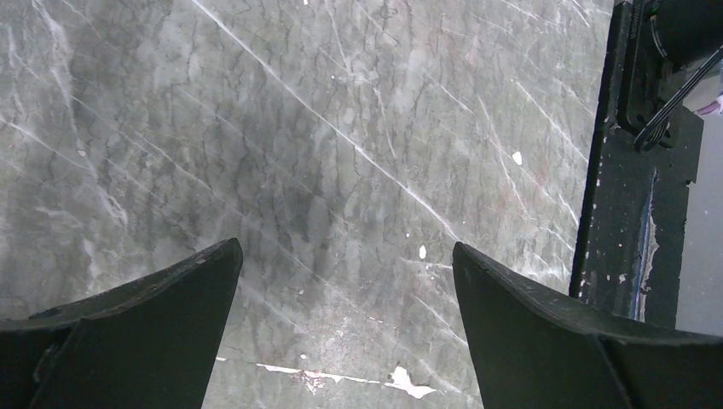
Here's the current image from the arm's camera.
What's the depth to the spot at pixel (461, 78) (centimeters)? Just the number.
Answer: 26.0
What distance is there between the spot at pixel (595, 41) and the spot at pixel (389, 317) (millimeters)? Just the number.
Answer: 293
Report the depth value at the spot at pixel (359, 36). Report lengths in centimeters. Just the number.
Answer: 23.4
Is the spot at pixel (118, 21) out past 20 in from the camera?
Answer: Nope.
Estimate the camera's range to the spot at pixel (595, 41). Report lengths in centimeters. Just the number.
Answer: 31.3
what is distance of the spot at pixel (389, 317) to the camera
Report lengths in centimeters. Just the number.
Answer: 22.9
